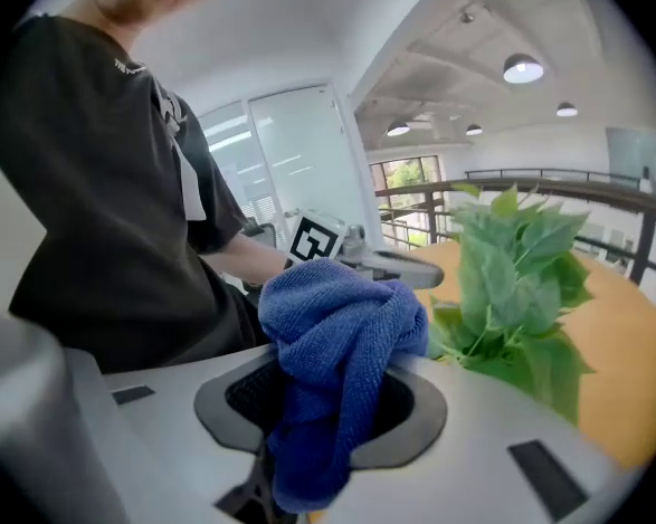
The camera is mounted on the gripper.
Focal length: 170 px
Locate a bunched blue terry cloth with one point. [336, 342]
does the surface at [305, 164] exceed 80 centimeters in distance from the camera Yes
